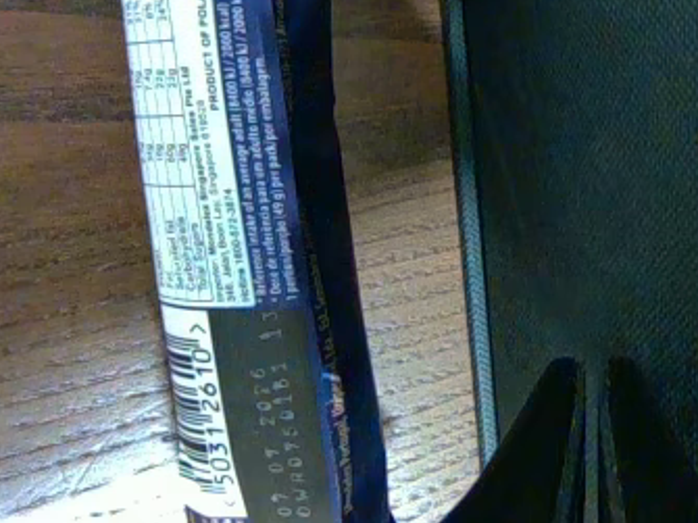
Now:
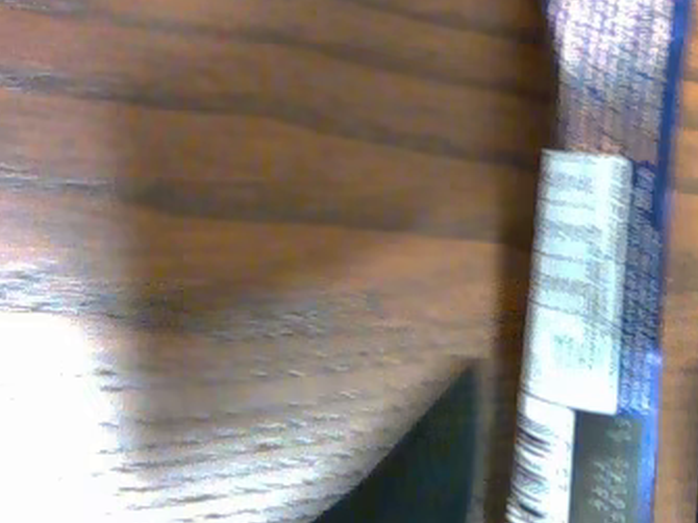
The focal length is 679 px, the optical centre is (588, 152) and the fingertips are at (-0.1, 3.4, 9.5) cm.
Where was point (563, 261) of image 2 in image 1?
[158, 121]
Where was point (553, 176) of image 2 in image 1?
[127, 7]
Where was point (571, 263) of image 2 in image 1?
[167, 121]
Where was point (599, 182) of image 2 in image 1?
[173, 3]
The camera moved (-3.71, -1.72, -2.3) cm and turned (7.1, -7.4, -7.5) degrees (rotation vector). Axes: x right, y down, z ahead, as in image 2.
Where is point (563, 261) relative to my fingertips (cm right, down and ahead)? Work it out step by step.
In image 1: (158, 121)
Lens distortion: small
Without the rotation = (158, 121) rotated by (-7.1, 7.4, 7.5) degrees = (275, 158)
Shift in x = 275 − 563 = -288 px
Pixels from centre = 275 − 588 = -313 px
Depth = (focal length × move right − pixels from centre × move ahead) / shift = (679 × (-3.71) − (-313) × (-2.3)) / (-288) = (-2519.09 − 719.9) / (-288) = -3238.99 / (-288) = 11.2 cm
Right of the camera = (x − centre x) × depth / focal length = (563 − 588) × 11.2 / 679 = -0.4 cm
Down from the camera = (y − centre y) × depth / focal length = (261 − 152) × 11.2 / 679 = 1.8 cm
Offset = (right, down, depth) − fingertips = (-0.4, 1.8, 11.2) − (-0.1, 3.4, 9.5) = (-0.3, -1.6, 1.7) cm
Is that point where the fingertips would close? no
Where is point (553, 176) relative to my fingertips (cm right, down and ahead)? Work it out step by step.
In image 1: (127, 7)
Lens distortion: small
Without the rotation = (127, 7) rotated by (-7.1, 7.4, 7.5) degrees = (268, 52)
Shift in x = 268 − 553 = -285 px
Pixels from centre = 268 − 588 = -320 px
Depth = (focal length × move right − pixels from centre × move ahead) / shift = (679 × (-3.71) − (-320) × (-2.3)) / (-285) = (-2519.09 − 736) / (-285) = -3255.09 / (-285) = 11.4 cm
Right of the camera = (x − centre x) × depth / focal length = (553 − 588) × 11.4 / 679 = -0.6 cm
Down from the camera = (y − centre y) × depth / focal length = (176 − 152) × 11.4 / 679 = 0.4 cm
Offset = (right, down, depth) − fingertips = (-0.6, 0.4, 11.4) − (-0.1, 3.4, 9.5) = (-0.5, -3.0, 1.9) cm
Is that point where the fingertips would close? no
